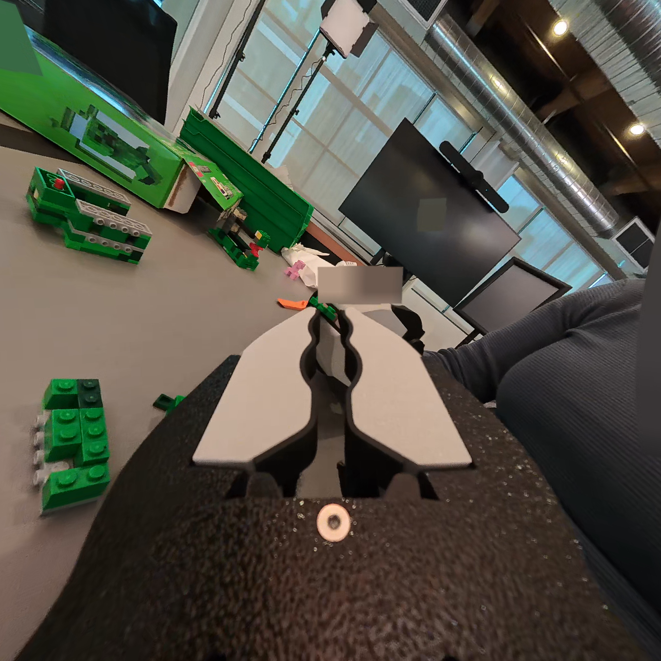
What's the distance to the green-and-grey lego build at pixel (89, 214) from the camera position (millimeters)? Somewhere near 201 mm.
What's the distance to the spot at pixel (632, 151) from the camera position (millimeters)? Somewhere near 2758 mm.
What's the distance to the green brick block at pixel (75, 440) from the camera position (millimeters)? Somewhere near 104 mm.
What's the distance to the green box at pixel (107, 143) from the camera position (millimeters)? Somewhere near 331 mm.
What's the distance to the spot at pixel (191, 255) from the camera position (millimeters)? Somewhere near 336 mm.
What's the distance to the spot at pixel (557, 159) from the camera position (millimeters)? Somewhere near 3114 mm.
